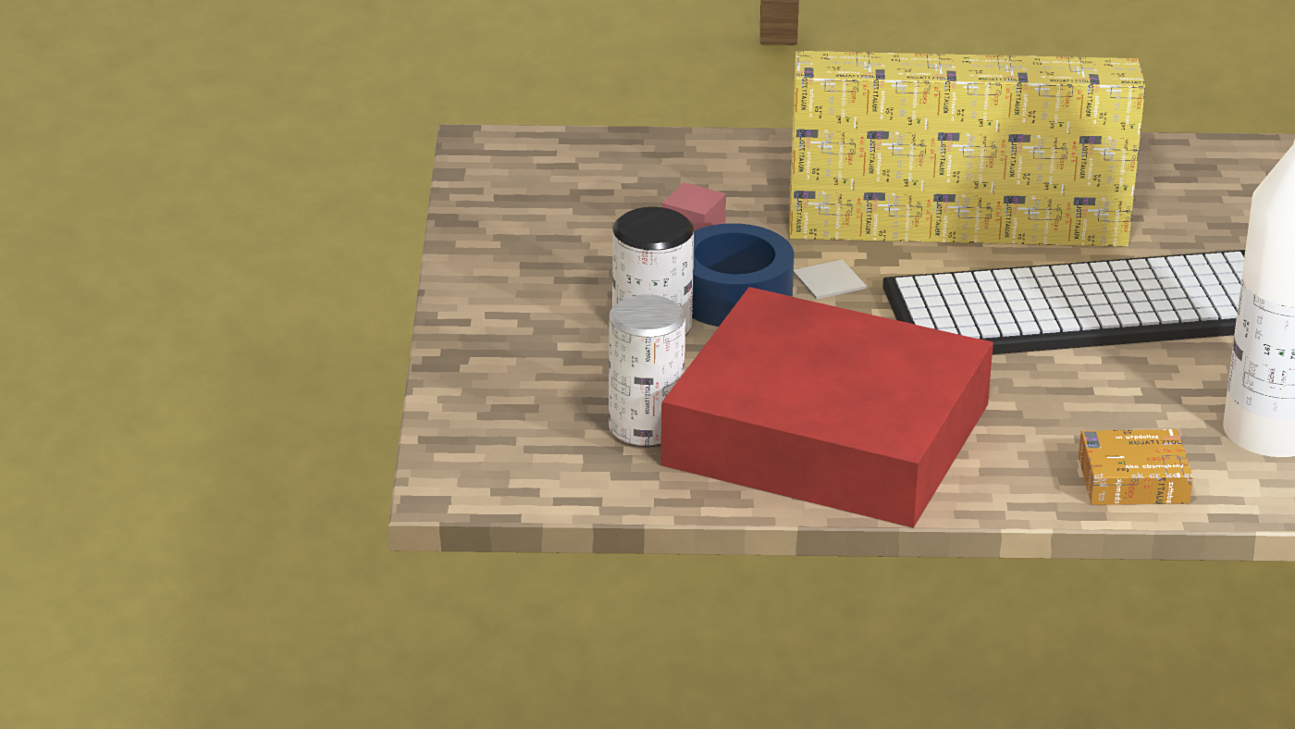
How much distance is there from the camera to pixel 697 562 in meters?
3.835

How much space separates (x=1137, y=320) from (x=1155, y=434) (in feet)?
0.678

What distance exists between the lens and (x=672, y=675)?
3.654 metres

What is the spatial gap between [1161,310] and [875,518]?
0.424 m

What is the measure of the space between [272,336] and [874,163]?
136.8cm

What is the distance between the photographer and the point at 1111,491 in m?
2.760

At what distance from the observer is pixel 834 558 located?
12.618ft

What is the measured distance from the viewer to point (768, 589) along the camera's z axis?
3792 mm

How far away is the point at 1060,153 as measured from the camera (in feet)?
10.098

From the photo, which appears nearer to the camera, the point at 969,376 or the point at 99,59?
the point at 969,376

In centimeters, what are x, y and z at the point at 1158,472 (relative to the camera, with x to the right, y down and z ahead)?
(43.7, 9.2, 275.9)

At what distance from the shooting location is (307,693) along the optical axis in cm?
362.1

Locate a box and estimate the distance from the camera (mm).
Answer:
[827,405], 2771 mm

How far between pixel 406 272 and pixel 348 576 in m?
0.693

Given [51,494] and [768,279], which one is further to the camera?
[51,494]

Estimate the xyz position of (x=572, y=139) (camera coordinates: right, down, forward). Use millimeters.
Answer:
(-77, -231, 3303)

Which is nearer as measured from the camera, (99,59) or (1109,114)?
(1109,114)

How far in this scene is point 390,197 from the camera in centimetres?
455.8
